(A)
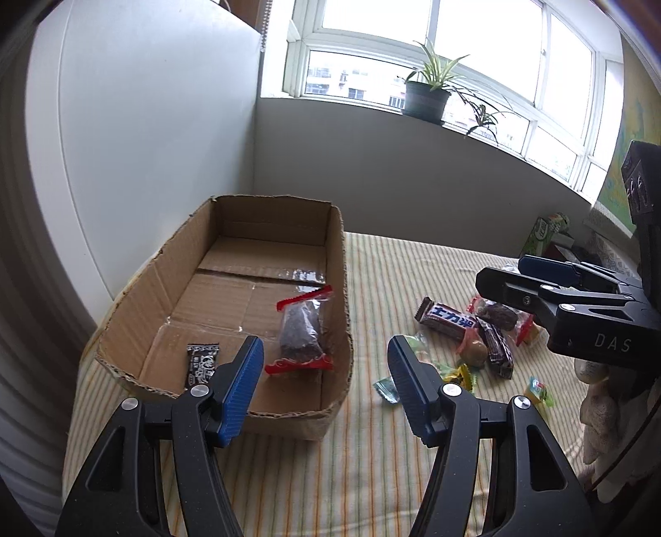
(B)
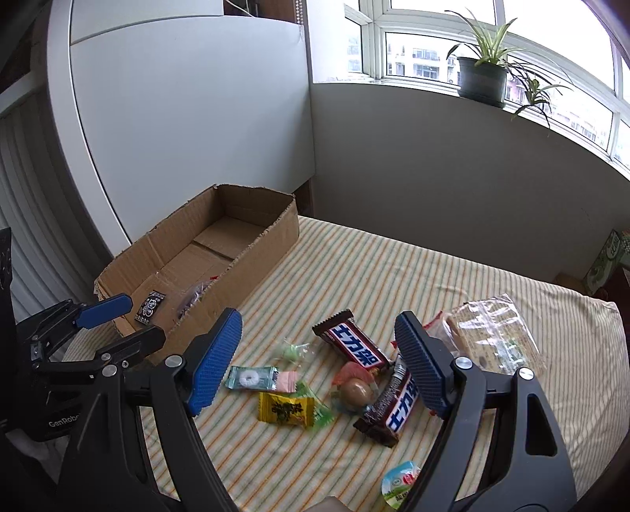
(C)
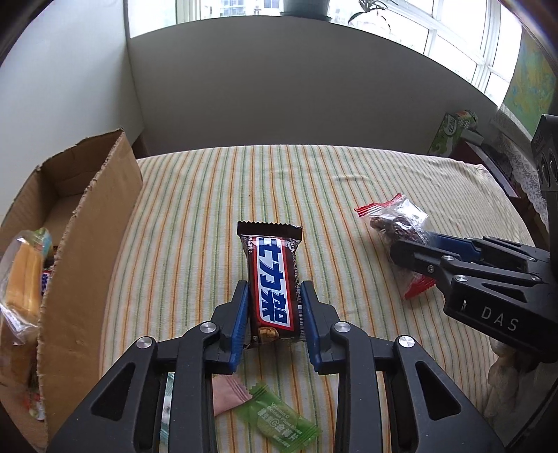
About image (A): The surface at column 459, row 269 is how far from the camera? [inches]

About 13.7 inches.

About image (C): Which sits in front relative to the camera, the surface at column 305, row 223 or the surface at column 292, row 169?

Looks like the surface at column 305, row 223.

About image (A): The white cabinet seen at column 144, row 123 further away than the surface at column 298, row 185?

No.

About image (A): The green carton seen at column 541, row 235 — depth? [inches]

Approximately 29.4 inches.

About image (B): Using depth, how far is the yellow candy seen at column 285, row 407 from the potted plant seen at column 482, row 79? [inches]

Best guess: 29.0 inches.

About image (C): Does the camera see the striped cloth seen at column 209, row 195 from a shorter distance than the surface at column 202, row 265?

No.

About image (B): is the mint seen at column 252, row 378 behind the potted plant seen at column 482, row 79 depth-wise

No.

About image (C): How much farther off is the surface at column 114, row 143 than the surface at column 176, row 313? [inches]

Depth difference is 1.1 inches.

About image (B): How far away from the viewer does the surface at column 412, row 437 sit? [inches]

5.6 inches or so.

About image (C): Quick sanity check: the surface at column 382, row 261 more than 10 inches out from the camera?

No.

